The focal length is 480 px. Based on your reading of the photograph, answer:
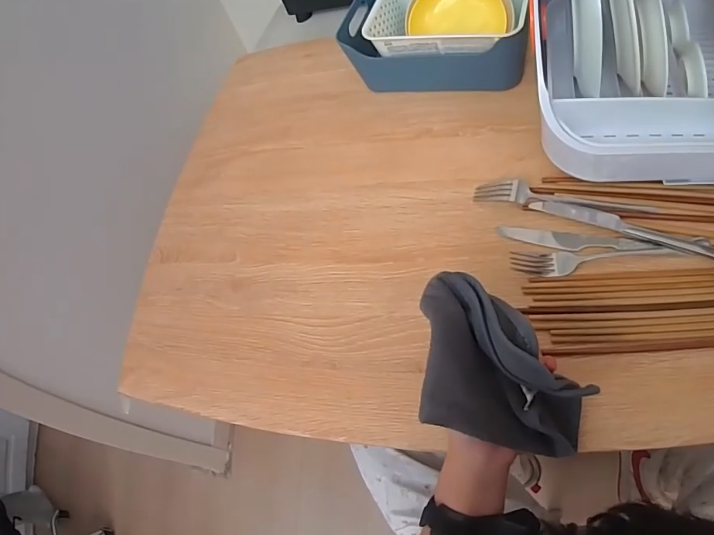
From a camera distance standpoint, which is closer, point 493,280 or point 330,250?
point 493,280

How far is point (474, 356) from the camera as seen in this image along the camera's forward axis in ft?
1.131

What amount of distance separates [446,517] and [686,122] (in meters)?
0.456

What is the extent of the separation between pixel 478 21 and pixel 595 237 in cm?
32.8

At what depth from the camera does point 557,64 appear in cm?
47.7

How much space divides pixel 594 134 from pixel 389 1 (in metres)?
0.347

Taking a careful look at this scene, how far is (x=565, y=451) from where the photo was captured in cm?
33.6

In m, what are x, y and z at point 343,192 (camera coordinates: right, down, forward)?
(-0.018, -0.088, 0.569)

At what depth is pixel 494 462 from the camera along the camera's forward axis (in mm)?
347

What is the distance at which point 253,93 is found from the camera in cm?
71.9

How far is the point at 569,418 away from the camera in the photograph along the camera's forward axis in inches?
13.54

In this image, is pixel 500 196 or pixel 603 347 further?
pixel 500 196

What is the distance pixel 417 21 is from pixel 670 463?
2.819 feet

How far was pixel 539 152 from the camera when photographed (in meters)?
0.491

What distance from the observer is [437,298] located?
36.2cm

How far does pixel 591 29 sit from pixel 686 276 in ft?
0.817

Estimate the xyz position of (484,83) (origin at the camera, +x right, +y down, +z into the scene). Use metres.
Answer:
(0.149, -0.229, 0.545)

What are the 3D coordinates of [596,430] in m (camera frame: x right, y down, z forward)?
(0.189, 0.142, 0.345)

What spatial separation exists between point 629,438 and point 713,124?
341mm

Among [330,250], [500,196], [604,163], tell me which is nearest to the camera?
[604,163]

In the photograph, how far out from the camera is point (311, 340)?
19.54 inches

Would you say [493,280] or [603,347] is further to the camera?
[493,280]

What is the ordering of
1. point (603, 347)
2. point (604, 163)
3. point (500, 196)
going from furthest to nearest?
point (500, 196), point (604, 163), point (603, 347)
